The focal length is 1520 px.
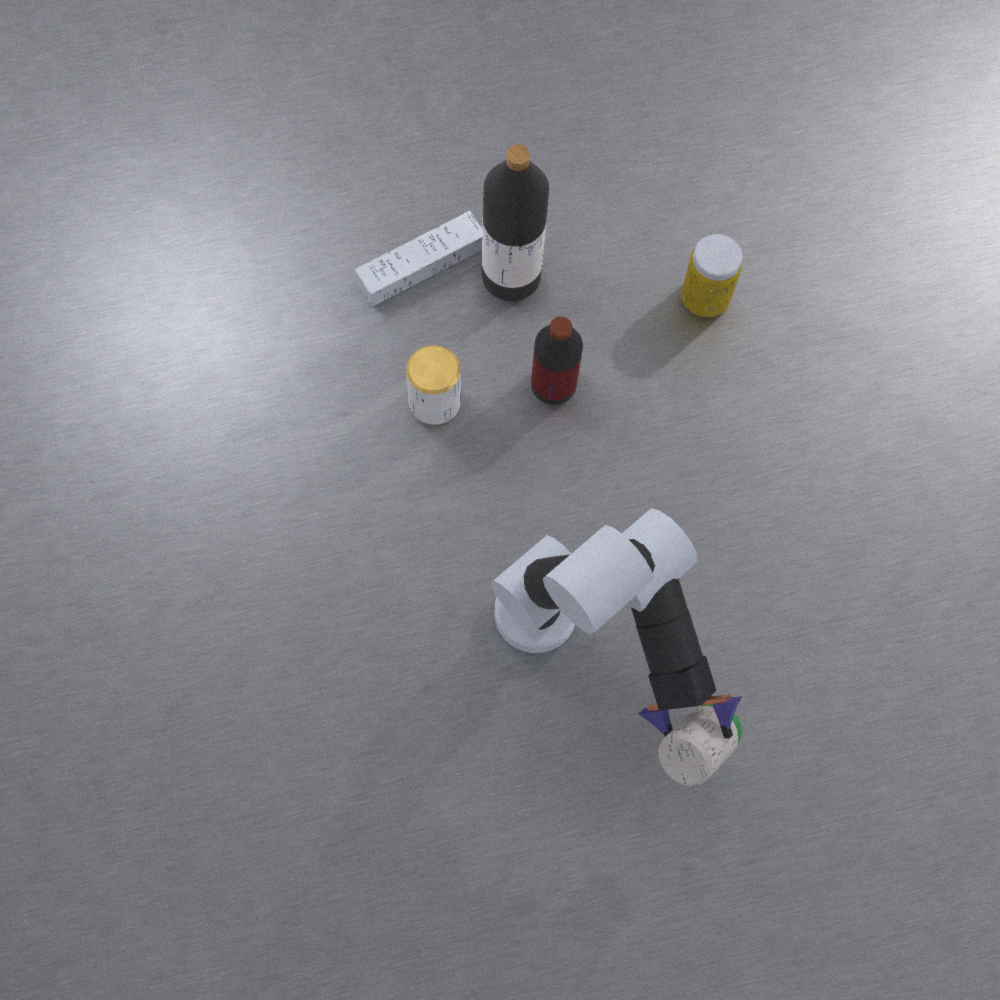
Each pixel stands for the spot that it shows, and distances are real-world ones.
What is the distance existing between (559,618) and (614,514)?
0.184 m

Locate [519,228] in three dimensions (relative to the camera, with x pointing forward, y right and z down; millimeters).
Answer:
(2042, 26, -364)

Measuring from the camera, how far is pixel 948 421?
7.136 ft

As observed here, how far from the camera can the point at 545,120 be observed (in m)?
2.344

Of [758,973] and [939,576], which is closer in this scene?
[758,973]

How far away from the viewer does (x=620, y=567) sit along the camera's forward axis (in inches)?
66.31

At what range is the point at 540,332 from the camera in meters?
2.067

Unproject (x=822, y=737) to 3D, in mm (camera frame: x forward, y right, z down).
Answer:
(2005, 425, 313)

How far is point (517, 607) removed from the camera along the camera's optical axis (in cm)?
190.7

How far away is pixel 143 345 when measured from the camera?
219.0 centimetres

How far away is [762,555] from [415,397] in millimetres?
525

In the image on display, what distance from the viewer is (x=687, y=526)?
6.917ft

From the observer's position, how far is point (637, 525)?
178.0 centimetres

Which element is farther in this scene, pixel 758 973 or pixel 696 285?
pixel 696 285

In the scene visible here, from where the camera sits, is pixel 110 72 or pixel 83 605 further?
pixel 110 72

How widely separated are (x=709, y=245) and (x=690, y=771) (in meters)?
0.764

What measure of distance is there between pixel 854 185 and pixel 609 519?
0.669 metres
